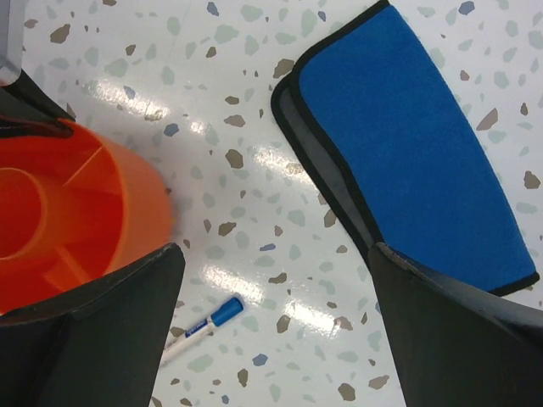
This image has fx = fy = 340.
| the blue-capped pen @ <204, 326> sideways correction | Left: 7.2 centimetres. |
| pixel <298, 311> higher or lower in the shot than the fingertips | Lower. |
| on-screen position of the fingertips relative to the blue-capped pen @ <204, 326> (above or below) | Above. |
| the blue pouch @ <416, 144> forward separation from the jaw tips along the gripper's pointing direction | 17.3 centimetres. |
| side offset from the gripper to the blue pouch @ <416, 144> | Right: 13.5 centimetres. |
